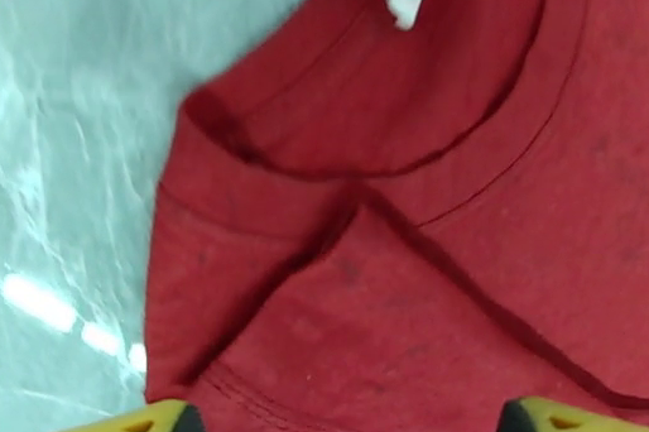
[request] Pulling the T-shirt near (x=586, y=188) to centre it in the picture: is the trailing edge its right or left side?
[reply] right
[request] Of the two sideways gaps around the T-shirt near (x=586, y=188), is the gap to the left border the larger one?
[reply] yes
